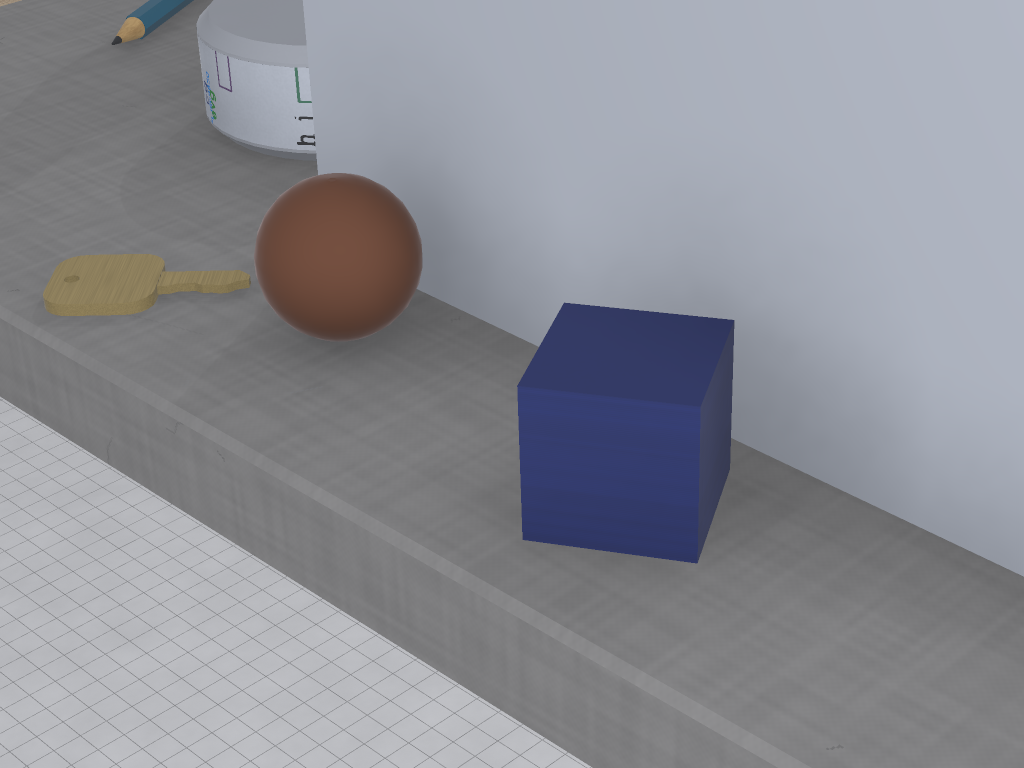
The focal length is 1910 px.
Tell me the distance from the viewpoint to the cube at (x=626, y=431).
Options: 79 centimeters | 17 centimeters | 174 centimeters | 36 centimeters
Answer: 36 centimeters
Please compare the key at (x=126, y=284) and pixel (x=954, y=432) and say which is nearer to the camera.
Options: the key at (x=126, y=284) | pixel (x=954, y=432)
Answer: pixel (x=954, y=432)
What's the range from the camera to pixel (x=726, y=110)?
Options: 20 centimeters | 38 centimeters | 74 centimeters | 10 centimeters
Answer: 38 centimeters
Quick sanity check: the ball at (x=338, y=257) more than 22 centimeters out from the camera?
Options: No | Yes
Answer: Yes
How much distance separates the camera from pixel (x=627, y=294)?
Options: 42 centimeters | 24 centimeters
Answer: 42 centimeters
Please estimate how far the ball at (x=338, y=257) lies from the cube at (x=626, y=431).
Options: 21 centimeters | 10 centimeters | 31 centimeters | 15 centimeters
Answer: 10 centimeters
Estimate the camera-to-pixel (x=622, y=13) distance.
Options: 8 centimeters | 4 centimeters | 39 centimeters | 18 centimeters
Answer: 39 centimeters
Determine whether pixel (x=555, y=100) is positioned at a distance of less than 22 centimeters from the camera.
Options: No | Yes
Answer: No
